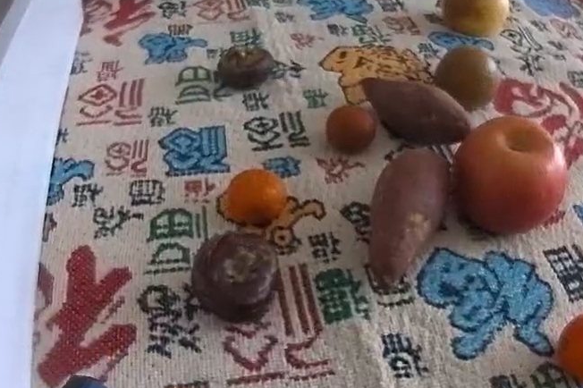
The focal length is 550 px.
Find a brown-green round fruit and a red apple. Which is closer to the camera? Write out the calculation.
Brown-green round fruit: pixel (467, 71), depth ≈ 38.2 cm
Red apple: pixel (511, 172), depth ≈ 28.5 cm
Comparison: 28.5 < 38.2
Closer to the camera: red apple
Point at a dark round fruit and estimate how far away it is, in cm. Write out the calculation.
Location: (238, 268)
Edges: (234, 231), (234, 321)
Span in pixels = 321 − 231 = 90 px
Actual span ≈ 4.3 cm
Distance from the camera = focal length × actual span ÷ span in pixels = 550 × 4.3 ÷ 90 = 26.3 cm
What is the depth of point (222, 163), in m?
0.341
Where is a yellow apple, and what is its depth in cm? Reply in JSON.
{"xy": [471, 3], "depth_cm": 47.1}
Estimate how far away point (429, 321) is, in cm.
26.9
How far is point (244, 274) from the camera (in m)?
0.256
